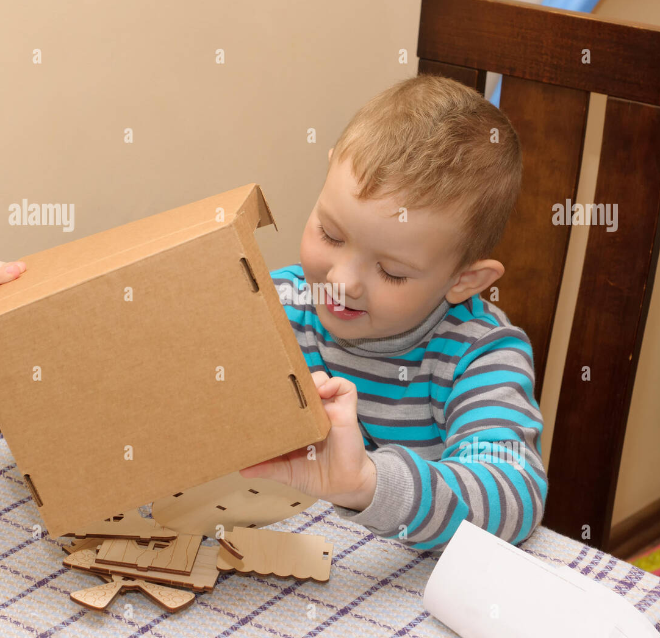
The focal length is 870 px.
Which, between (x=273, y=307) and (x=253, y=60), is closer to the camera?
(x=273, y=307)

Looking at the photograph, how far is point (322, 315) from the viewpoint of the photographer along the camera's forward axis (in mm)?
833

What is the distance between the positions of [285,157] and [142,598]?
0.83m

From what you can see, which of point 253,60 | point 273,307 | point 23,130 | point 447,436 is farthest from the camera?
point 253,60

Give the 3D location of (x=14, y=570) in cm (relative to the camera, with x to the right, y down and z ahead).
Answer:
(-23, 19, 64)

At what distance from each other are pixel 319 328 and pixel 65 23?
461 mm

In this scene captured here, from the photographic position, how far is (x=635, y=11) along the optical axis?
1.67m

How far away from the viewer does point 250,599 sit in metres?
0.62

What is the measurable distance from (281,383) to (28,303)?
0.53 feet

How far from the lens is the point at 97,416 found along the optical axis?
21.8 inches

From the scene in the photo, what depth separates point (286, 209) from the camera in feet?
4.44

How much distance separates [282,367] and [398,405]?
36 cm

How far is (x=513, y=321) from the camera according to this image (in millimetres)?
1090

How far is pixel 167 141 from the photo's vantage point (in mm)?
1157

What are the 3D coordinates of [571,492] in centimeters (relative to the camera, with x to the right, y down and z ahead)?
(30, 21, 107)

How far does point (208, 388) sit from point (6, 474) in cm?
30

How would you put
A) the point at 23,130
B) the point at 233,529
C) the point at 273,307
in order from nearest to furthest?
1. the point at 273,307
2. the point at 233,529
3. the point at 23,130

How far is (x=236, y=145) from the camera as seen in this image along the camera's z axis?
124 cm

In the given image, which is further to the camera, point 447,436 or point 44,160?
point 44,160

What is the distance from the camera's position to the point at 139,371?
546 mm

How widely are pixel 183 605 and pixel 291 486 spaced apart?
0.37 ft

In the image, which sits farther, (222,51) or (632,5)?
(632,5)

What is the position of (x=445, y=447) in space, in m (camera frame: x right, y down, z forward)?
(0.11, 0.12, 0.84)
